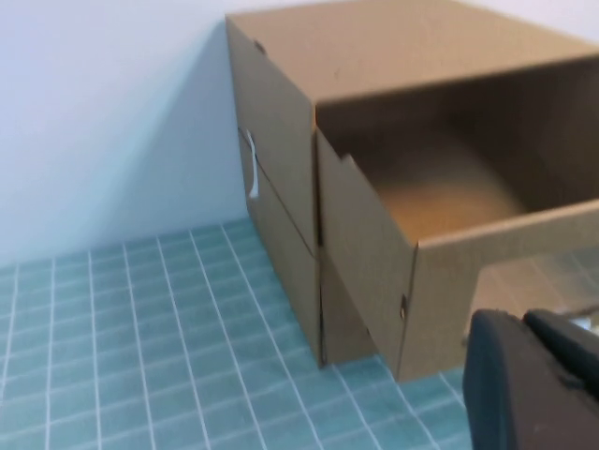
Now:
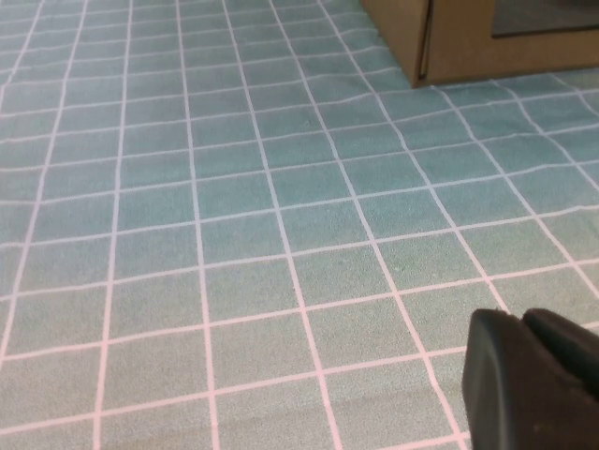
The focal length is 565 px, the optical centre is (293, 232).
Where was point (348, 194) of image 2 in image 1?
out of view
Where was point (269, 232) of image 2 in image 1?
out of view
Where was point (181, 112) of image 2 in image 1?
[143, 417]
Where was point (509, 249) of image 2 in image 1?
out of view
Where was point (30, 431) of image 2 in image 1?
out of view
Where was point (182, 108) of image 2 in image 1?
[143, 412]
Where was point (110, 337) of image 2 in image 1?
out of view
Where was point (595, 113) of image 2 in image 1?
[449, 388]
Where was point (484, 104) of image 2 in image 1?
[371, 385]
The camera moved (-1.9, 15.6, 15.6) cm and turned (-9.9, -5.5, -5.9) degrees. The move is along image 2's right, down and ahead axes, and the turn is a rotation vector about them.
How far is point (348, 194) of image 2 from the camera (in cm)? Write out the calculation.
Match in image 1: out of view, so can't triangulate
Estimated depth ≈ 34.5 cm
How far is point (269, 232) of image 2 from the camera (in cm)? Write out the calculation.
Match in image 1: out of view, so can't triangulate
Estimated depth ≈ 32.1 cm
